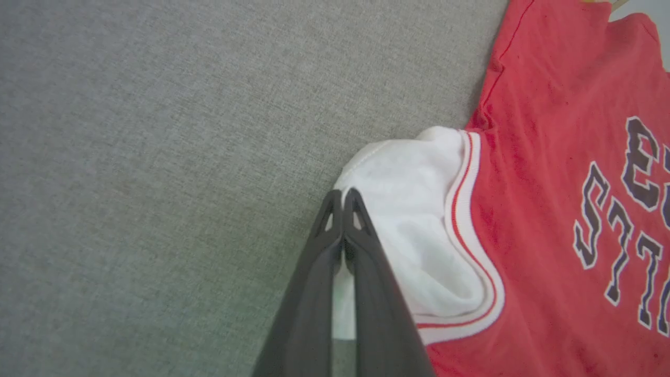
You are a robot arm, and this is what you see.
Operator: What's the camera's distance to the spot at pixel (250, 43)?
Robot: ~142 millimeters
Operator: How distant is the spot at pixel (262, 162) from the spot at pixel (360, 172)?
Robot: ~49 millimeters
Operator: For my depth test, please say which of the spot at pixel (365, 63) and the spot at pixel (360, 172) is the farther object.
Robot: the spot at pixel (365, 63)
